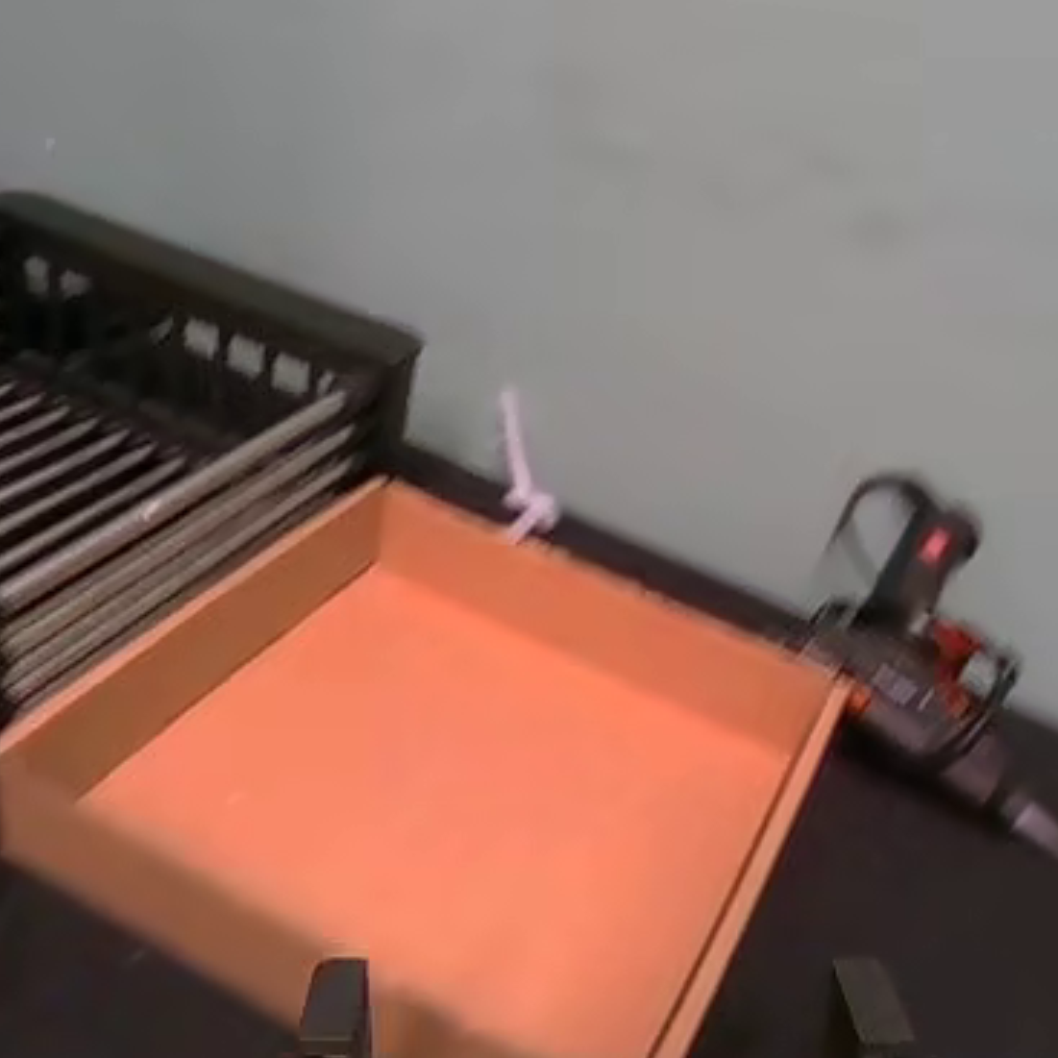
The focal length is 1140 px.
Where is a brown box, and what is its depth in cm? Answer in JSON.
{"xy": [428, 750], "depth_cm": 39.1}
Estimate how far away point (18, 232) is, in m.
0.487
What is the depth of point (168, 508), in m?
0.347
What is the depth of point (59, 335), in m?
0.511
